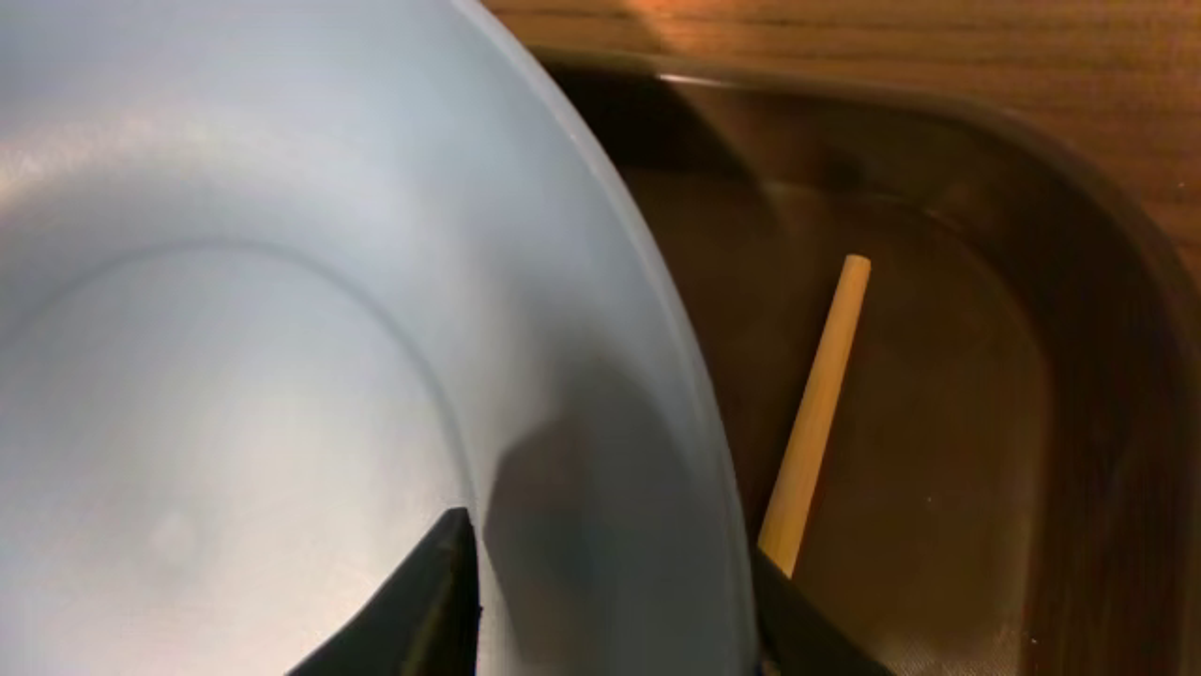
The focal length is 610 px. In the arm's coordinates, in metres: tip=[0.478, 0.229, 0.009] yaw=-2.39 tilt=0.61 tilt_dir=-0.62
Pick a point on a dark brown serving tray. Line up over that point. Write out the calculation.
Dark brown serving tray: at (1003, 562)
Where the gripper would land: (593, 558)
Offset right in the picture ≈ 0.064 m
Offset up in the picture ≈ -0.001 m
Picture right, in the arm's axes = (cos(yaw), sin(yaw)) = (cos(-2.39), sin(-2.39)) = (-0.731, -0.683)
Picture up, in the arm's axes = (-sin(yaw), cos(yaw)) = (0.683, -0.731)
Move = offset right · picture right + offset up · picture up = 0.064 · (-0.731, -0.683) + (-0.001) · (0.683, -0.731) = (-0.047, -0.043) m
Goal = tip + move = (0.478, 0.229) + (-0.047, -0.043) = (0.431, 0.186) m
Length of the move = √((-0.047)² + (-0.043)²) = 0.064 m
Lined up before the move (within 0.02 m)? 0.064 ≥ 0.02, so no
